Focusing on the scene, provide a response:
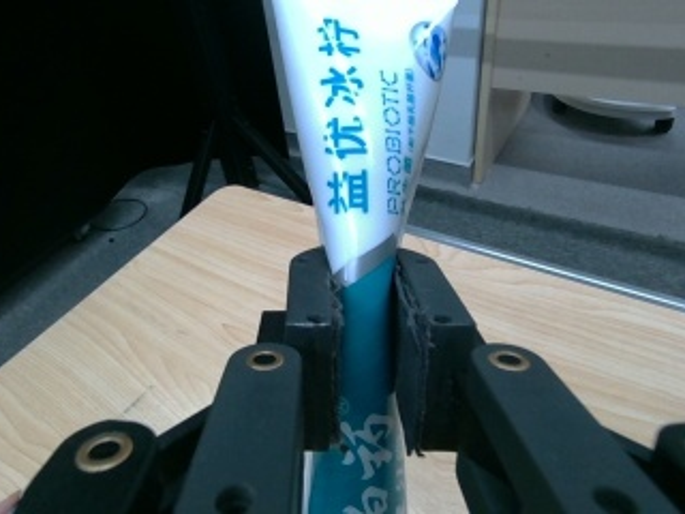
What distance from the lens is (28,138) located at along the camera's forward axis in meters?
1.190

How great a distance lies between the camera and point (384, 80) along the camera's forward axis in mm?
87

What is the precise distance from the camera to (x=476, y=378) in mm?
69

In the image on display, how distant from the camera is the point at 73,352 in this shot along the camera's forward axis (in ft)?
1.360

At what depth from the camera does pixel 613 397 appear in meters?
0.335

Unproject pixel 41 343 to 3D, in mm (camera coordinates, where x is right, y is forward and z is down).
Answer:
(-287, 427, 83)

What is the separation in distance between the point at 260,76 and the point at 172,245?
119.1cm

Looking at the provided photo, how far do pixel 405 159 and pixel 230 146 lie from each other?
147.3 centimetres

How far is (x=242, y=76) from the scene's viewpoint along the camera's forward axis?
147.7 cm

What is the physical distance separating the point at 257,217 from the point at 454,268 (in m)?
0.230

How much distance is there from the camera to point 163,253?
1.655ft

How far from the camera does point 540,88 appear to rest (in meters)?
1.252

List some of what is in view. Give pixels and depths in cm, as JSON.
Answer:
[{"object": "tube", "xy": [364, 161], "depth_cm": 8.9}]

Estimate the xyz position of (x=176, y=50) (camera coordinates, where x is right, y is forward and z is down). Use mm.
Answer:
(-541, 1485, -675)

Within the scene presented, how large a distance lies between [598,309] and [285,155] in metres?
1.515

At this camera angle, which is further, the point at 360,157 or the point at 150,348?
the point at 150,348

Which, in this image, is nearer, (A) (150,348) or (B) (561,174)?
(A) (150,348)

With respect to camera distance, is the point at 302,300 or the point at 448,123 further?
the point at 448,123
